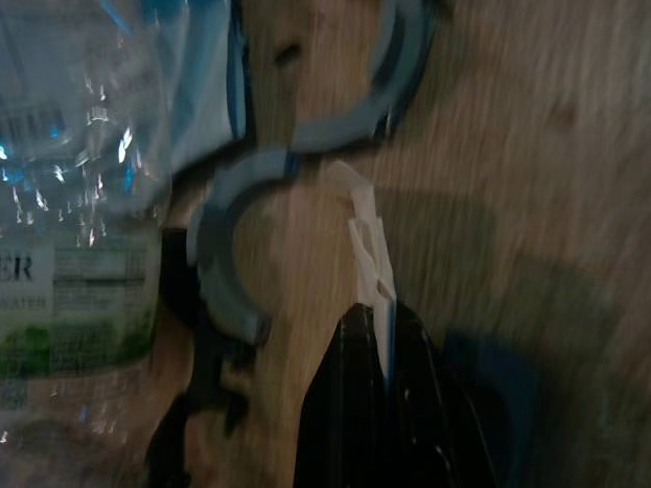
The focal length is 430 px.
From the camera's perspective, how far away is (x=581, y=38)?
0.13 m

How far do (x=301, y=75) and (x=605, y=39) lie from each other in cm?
11.1

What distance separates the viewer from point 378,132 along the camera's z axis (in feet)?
0.52

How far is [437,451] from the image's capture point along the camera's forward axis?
0.208 ft

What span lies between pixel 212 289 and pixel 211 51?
0.344 feet

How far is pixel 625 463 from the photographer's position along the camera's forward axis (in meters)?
0.12

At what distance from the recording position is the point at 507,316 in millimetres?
137

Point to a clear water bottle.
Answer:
(74, 203)

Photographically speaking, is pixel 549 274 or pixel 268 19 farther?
pixel 268 19

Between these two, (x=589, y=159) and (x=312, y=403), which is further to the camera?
(x=589, y=159)

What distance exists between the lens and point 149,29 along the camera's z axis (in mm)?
191

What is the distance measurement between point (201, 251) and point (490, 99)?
5.00 inches

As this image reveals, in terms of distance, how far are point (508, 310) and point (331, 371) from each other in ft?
0.27

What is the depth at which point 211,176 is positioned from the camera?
0.644 feet

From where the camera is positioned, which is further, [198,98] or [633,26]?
[198,98]

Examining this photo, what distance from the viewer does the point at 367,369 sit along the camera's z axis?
0.253ft

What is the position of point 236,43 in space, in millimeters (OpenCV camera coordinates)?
(-39, -89, 187)

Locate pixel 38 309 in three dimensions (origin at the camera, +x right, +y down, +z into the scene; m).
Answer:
(-0.095, 0.022, 0.140)

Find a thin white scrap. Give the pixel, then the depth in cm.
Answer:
(369, 245), 11.5 cm
